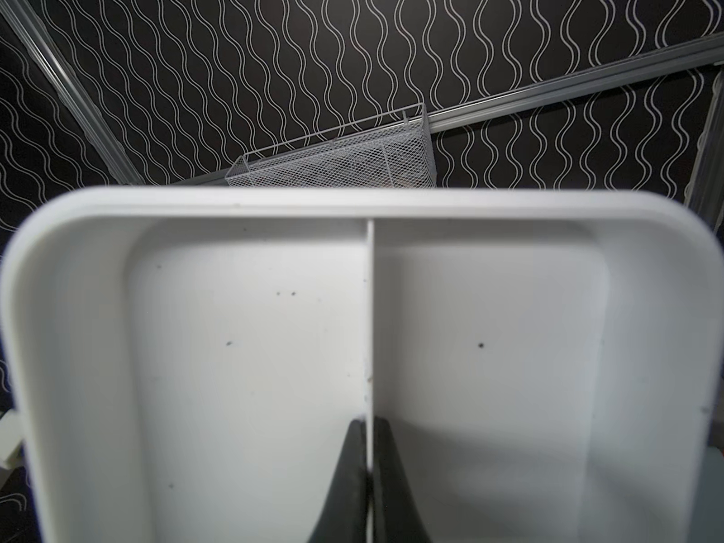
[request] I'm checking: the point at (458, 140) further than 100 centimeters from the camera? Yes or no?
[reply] No.
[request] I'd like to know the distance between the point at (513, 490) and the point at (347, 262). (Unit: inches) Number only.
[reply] 3.6
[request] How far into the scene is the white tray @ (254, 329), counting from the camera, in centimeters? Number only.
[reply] 9.3
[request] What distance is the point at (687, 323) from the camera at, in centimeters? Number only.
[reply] 7.4
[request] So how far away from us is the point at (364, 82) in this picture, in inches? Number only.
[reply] 22.4
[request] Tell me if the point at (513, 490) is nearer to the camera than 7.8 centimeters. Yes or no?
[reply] No.
